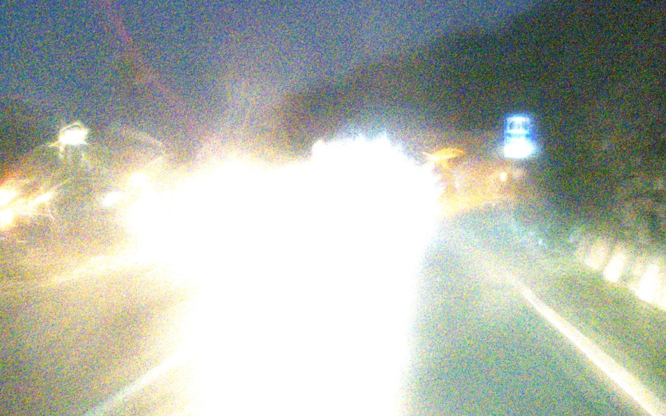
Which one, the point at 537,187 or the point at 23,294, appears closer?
the point at 23,294

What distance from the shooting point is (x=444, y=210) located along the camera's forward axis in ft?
84.2

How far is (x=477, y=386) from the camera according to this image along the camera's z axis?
6.78 metres

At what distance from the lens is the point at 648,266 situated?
1132cm

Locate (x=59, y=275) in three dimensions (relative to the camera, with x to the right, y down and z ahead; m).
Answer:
(-4.37, 1.02, 14.10)

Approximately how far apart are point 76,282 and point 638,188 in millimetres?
9167

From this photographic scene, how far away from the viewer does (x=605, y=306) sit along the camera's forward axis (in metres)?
10.3

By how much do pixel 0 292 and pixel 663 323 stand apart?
8736 millimetres

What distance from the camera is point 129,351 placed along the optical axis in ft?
27.1

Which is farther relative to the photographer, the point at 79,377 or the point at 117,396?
the point at 79,377

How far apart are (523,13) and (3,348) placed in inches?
778

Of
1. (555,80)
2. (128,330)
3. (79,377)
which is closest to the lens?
(79,377)

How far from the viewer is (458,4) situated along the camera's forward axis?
25.0m

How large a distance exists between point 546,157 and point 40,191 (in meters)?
55.7

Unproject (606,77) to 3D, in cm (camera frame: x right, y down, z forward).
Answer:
(711, -323, 2151)

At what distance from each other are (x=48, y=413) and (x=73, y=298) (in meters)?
5.96

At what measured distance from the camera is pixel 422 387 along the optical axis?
6.88 m

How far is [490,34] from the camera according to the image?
82.3 feet

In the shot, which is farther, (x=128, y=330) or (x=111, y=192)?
(x=111, y=192)

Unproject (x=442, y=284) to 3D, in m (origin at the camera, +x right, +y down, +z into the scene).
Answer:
(1.81, 1.20, 13.95)

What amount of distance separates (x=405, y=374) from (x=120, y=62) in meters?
16.6

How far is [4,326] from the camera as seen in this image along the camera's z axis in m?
9.73

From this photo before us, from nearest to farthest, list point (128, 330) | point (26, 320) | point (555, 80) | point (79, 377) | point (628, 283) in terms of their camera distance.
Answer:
point (79, 377)
point (128, 330)
point (26, 320)
point (628, 283)
point (555, 80)
